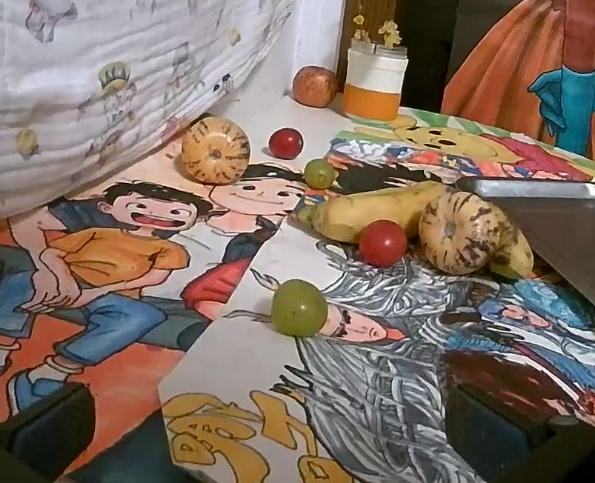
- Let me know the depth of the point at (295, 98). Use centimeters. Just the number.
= 77.0
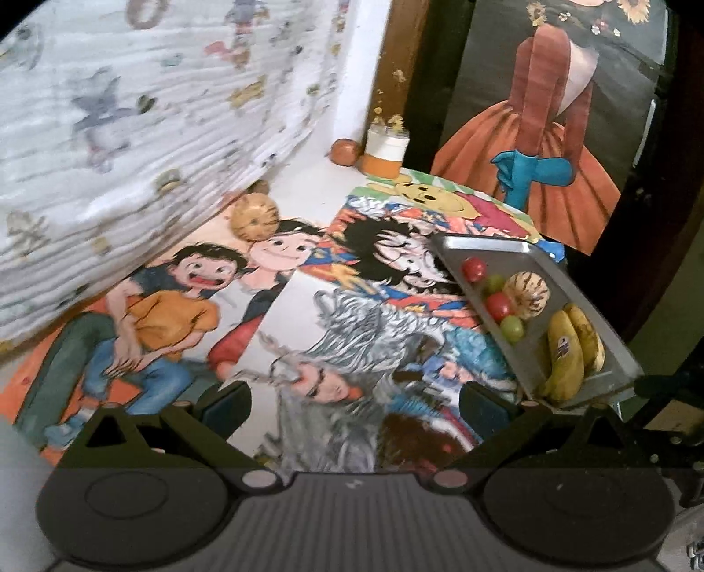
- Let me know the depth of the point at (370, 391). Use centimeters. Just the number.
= 21.7
